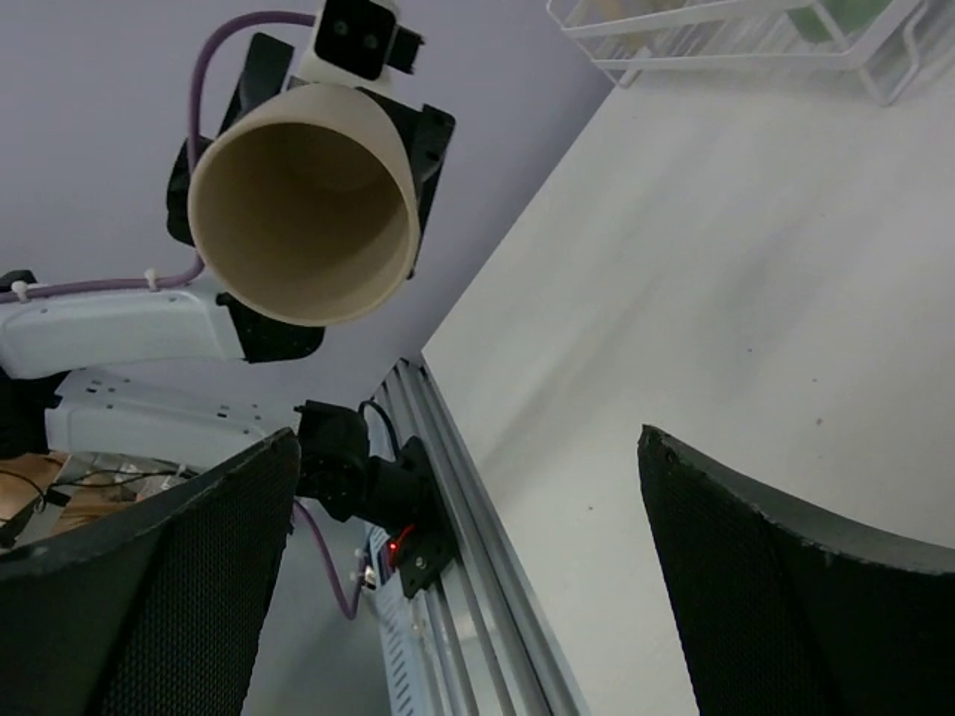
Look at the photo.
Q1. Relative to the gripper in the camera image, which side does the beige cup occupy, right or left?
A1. left

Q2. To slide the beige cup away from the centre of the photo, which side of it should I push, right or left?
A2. right

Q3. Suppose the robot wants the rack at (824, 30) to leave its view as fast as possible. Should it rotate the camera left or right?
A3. left

